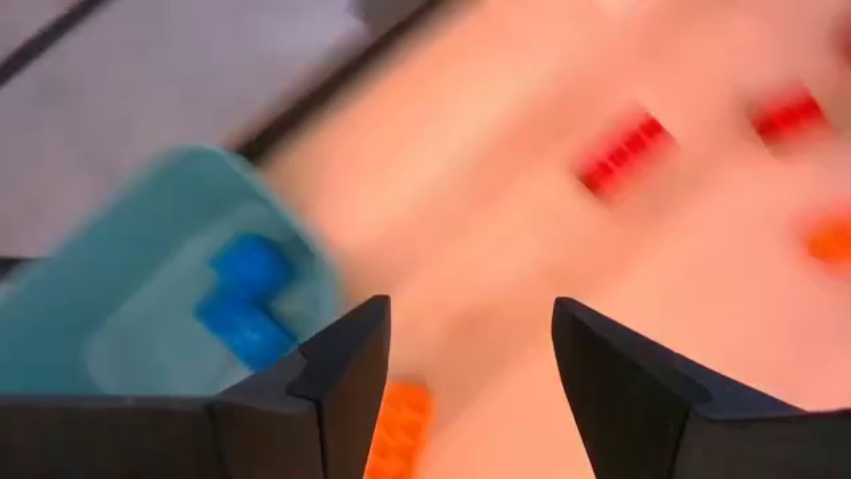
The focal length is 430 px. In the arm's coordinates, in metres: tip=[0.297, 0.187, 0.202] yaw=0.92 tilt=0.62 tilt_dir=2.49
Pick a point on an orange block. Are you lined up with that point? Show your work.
Orange block: at (406, 414)
Spot straight below the gripper: (444, 348)
Gap right in the image: about -0.026 m
Gap up in the image: about -0.042 m
Image right, in the arm's axes = (cos(yaw), sin(yaw)) = (cos(0.92), sin(0.92)) = (0.606, 0.796)
Image up, in the arm's axes = (-sin(yaw), cos(yaw)) = (-0.796, 0.606)
Move = gap right * image right + gap up * image up = -0.026 * (0.606, 0.796) + (-0.042) * (-0.796, 0.606) = (0.018, -0.046) m
Target = tip + move = (0.297, 0.187) + (0.018, -0.046) = (0.315, 0.141) m
Length of the move = sqrt(0.018^2 + (-0.046)^2) = 0.049 m
Lined up (within 0.02 m)? 0.049 >= 0.02, so no
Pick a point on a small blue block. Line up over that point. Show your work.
Small blue block: at (246, 327)
Spot straight below the gripper: (444, 348)
Gap right in the image: about -0.126 m
Gap up in the image: about 0.011 m
Image right, in the arm's axes = (cos(yaw), sin(yaw)) = (cos(0.92), sin(0.92)) = (0.606, 0.796)
Image up, in the arm's axes = (-sin(yaw), cos(yaw)) = (-0.796, 0.606)
Move = gap right * image right + gap up * image up = -0.126 * (0.606, 0.796) + 0.011 * (-0.796, 0.606) = (-0.085, -0.094) m
Target = tip + move = (0.297, 0.187) + (-0.085, -0.094) = (0.212, 0.093) m
Length of the move = sqrt((-0.085)^2 + (-0.094)^2) = 0.127 m
Lined up already (within 0.02 m)? 0.127 >= 0.02, so no
